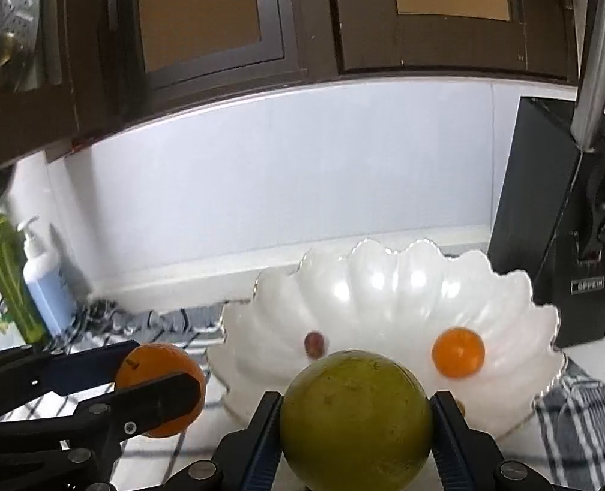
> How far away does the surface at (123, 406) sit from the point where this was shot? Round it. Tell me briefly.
Roughly 11 cm from the viewpoint.
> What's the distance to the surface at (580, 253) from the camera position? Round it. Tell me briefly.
About 26 cm from the camera.
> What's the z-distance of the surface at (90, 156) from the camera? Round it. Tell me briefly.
I'd estimate 42 cm.
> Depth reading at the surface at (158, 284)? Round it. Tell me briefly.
Looks like 48 cm.
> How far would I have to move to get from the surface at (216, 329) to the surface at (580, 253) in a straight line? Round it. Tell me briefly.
39 cm or so.
